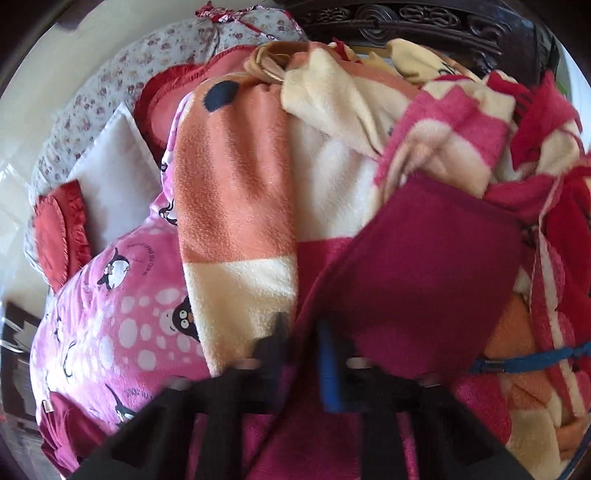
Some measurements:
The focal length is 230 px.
Between the spot at pixel [216, 283] and the spot at pixel [392, 133], which is at greater depth?
Answer:
The spot at pixel [216, 283]
ok so the spot at pixel [183, 92] and the spot at pixel [263, 299], which one is further away from the camera in this shot
Answer:
The spot at pixel [183, 92]
Let me know the depth of the spot at pixel [286, 281]. A rough figure will do.
Answer:
143 mm
For this image, determine the depth of the spot at pixel [422, 357]. A rough figure will do.
Answer:
94 mm
From this vantage point, how far off is the spot at pixel [305, 316]? A rough figure will do.
Answer:
111 mm
Judging from the image, how far is the spot at pixel [216, 283] from the spot at pixel [305, 316]? A rough figure will do.
Answer:
69 mm
